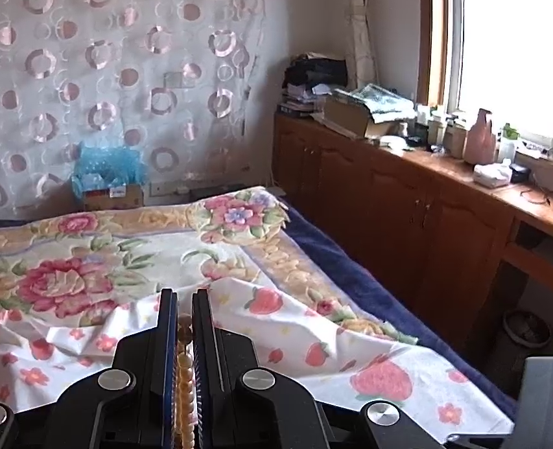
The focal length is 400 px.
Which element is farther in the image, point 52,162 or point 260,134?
point 260,134

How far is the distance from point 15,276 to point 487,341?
5.779 ft

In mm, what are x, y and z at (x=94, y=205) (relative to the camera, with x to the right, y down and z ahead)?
(-826, -82, 1692)

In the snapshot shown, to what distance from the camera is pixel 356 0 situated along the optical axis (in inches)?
73.86

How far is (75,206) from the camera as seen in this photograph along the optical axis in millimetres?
1806

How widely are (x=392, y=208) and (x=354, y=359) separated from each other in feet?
3.489

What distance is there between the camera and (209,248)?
1.230 m

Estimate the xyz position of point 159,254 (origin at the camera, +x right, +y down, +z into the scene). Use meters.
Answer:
(-0.346, 0.093, 1.154)

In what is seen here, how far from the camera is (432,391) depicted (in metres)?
0.432

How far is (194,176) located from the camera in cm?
213.7

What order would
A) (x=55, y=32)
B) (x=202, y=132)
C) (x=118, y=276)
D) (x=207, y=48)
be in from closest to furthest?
(x=118, y=276)
(x=55, y=32)
(x=207, y=48)
(x=202, y=132)

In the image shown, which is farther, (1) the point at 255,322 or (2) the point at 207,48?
(2) the point at 207,48

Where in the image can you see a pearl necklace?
(185, 409)

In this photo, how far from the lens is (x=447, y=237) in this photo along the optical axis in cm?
142.0

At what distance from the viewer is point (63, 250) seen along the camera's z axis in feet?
3.601

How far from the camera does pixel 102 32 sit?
162.1cm

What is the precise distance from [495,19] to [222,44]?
1.436m

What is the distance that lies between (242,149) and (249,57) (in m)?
0.526
